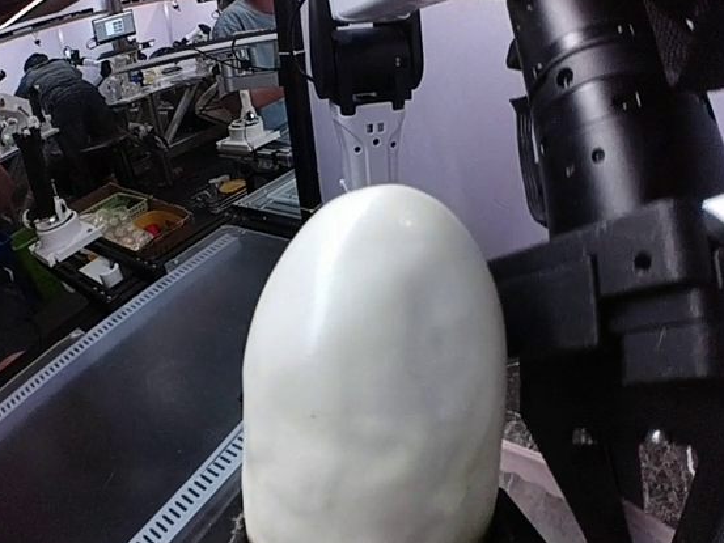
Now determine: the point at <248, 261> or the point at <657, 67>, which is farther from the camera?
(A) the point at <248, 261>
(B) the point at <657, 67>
A

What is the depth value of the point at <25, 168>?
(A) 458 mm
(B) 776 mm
B

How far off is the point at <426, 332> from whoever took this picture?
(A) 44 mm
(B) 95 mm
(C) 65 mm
C

